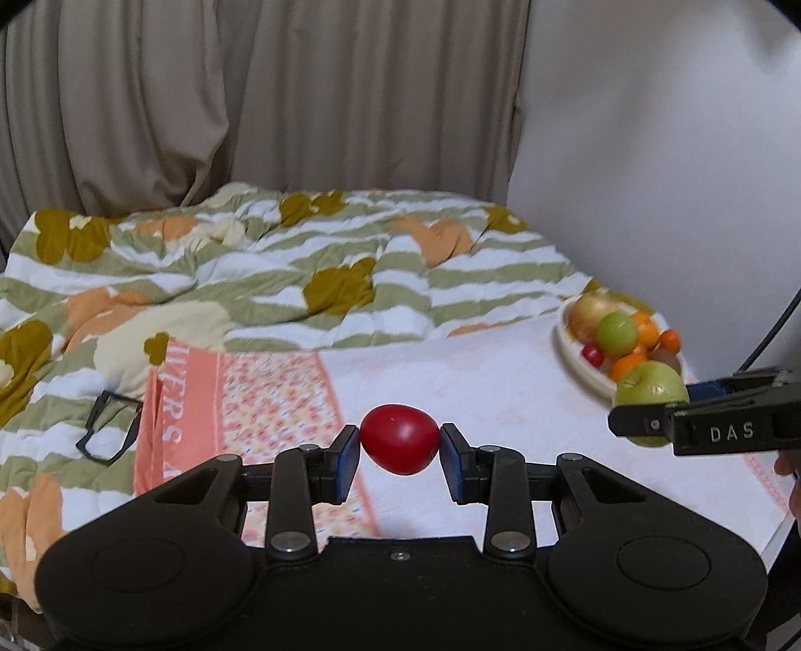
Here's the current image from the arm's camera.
What's nearer the camera in this picture, the bowl or the small red fruit? Answer in a sentence. Comparing how far the bowl and the small red fruit are from the camera, the nearer is the small red fruit.
Compare the depth of the green apple and the orange flowered towel; which is closer to the camera? Answer in a sentence. Weighing the green apple against the orange flowered towel for camera distance, the nearer is the green apple.
Let's figure out how wide the small red fruit is. Tell me briefly. The small red fruit is approximately 1.3 inches in width.
